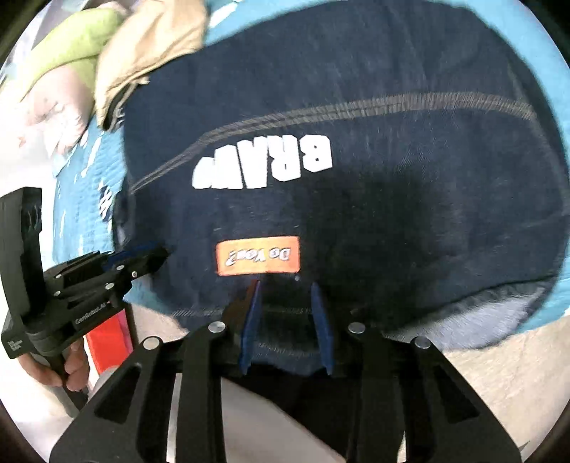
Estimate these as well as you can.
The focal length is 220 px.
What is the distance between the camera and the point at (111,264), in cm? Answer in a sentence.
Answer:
The estimated depth of the point at (111,264) from the camera is 11.6 centimeters.
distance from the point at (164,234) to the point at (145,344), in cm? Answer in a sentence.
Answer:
A string stretched from the point at (164,234) to the point at (145,344) would measure 14.8 centimeters.
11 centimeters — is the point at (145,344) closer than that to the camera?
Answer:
Yes
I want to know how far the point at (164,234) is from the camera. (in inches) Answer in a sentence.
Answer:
The point at (164,234) lies at roughly 7.4 inches from the camera.
